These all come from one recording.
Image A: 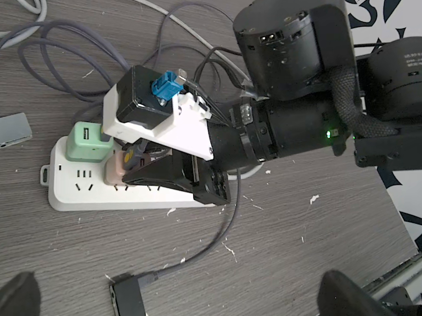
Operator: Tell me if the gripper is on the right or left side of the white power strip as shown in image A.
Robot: right
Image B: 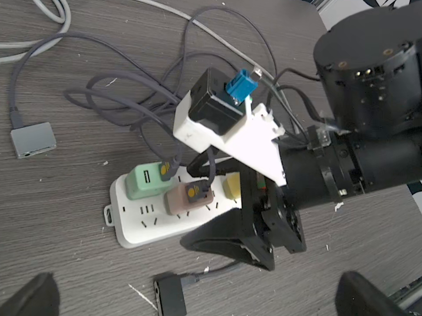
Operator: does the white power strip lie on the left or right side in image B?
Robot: left
